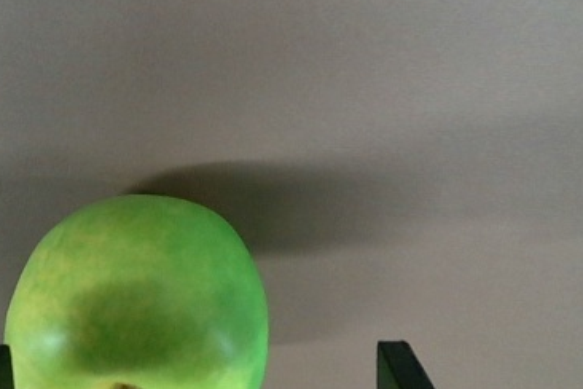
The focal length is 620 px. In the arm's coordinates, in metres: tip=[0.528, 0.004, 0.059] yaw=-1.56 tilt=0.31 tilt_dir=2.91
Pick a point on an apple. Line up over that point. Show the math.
Apple: pixel (137, 326)
Going straight down, the gripper lands at: (197, 340)
Offset right in the image ≈ -0.016 m
Offset up in the image ≈ 0.005 m
Image right, in the arm's axes = (cos(yaw), sin(yaw)) = (cos(-1.56), sin(-1.56)) = (0.011, -1.000)
Image up, in the arm's axes = (-sin(yaw), cos(yaw)) = (1.000, 0.011)
Move = offset right × image right + offset up × image up = -0.016 × (0.011, -1.000) + 0.005 × (1.000, 0.011) = (0.005, 0.016) m
Target = tip + move = (0.528, 0.004) + (0.005, 0.016) = (0.533, 0.020) m
Distance to move = √(0.005² + 0.016²) = 0.017 m
Already lined up (within 0.02 m)? 0.017 < 0.02, so yes
